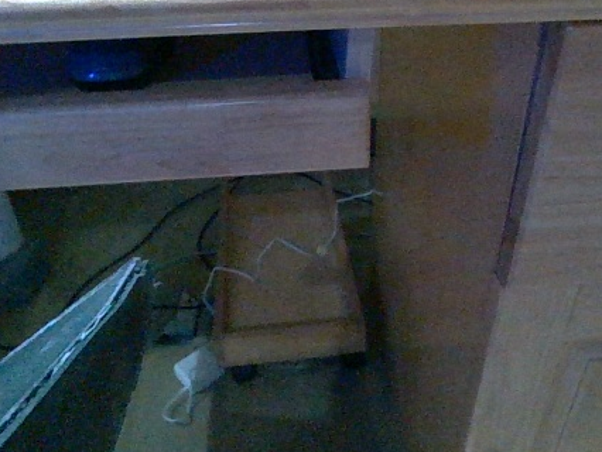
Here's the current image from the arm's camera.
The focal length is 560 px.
Project the fingertip-to-mouse located at (110, 67) vector onto the approach axis: how long is it? 19.5 centimetres
How far left or right should I steer the arm to line up with the mouse located at (110, 67)? left: 12.1 centimetres
